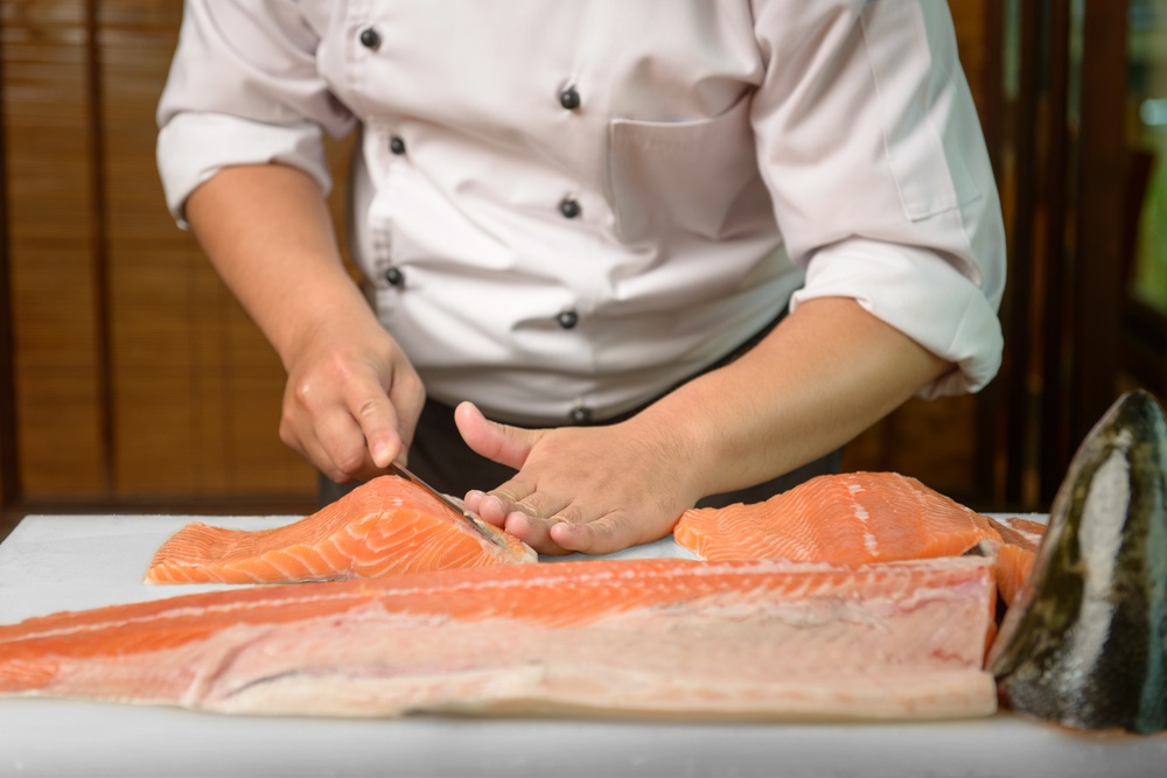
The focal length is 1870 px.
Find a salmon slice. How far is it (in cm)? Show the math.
Location: (339, 542)
Edge pixels: (153, 560), (528, 546)
Size in pixels = √((528 - 153)² + (560 - 546)²) = 375 px
Physical size ≈ 23.9 cm
Depth = focal length · physical size / size in pixels = 1870 · 23.9 / 375 = 119.2 cm
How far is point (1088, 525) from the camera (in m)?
1.01
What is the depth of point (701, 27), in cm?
135.5
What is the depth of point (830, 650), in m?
1.06
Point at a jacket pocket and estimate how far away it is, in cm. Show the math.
Location: (685, 176)
Edge pixels: (607, 181), (757, 172)
Size in pixels = √((757 - 607)² + (181 - 172)²) = 150 px
Physical size ≈ 11.5 cm
Depth = focal length · physical size / size in pixels = 1870 · 11.5 / 150 = 143.4 cm
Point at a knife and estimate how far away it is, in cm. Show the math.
Location: (455, 507)
Edge pixels: (391, 464), (508, 546)
Size in pixels = √((508 - 391)² + (546 - 464)²) = 143 px
Physical size ≈ 9.2 cm
Depth = focal length · physical size / size in pixels = 1870 · 9.2 / 143 = 120.3 cm
